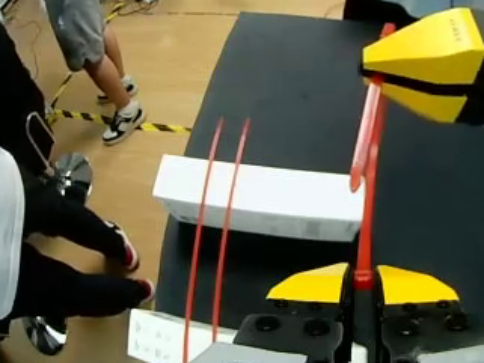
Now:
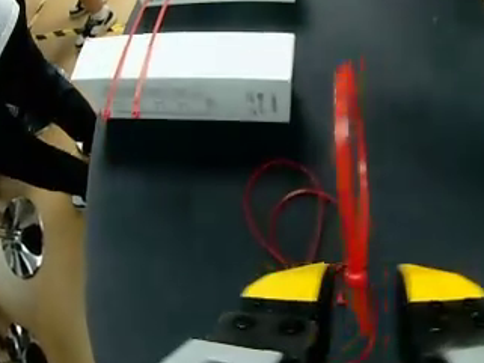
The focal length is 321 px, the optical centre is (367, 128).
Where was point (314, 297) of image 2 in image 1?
on the gripper
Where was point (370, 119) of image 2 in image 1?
out of view
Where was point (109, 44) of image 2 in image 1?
[162, 329]
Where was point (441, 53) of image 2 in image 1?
out of view
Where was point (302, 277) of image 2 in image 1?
on the gripper
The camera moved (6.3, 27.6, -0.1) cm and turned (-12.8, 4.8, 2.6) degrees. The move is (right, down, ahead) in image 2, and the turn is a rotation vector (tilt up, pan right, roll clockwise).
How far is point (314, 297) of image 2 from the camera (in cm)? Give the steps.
Same point in image 1: it moves with the camera, so can't triangulate
Estimated depth: about 8.4 cm
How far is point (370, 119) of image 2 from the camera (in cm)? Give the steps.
Same point in image 1: out of view, so can't triangulate
Estimated depth: about 44.4 cm
